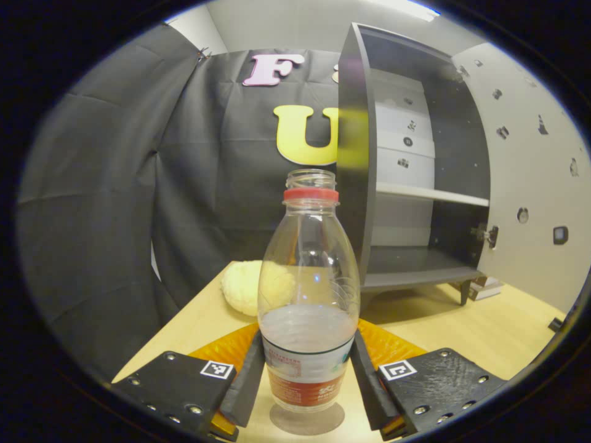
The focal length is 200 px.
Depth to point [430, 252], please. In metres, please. around 0.529 metres
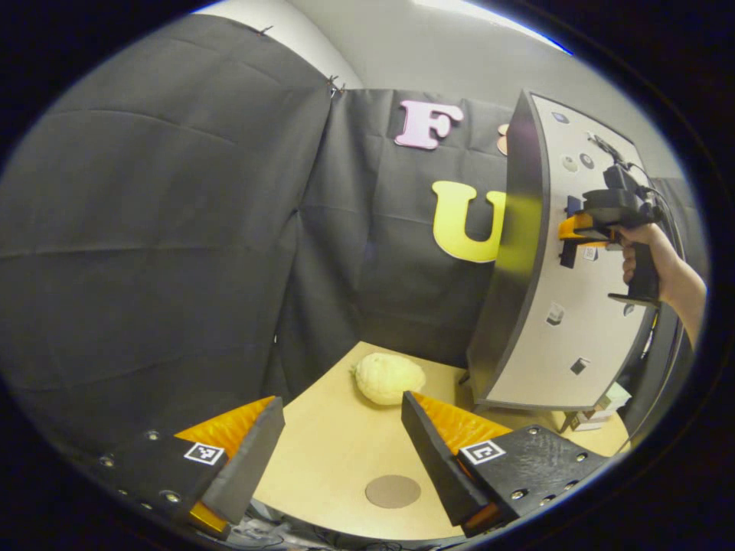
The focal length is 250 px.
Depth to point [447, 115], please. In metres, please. around 0.822 metres
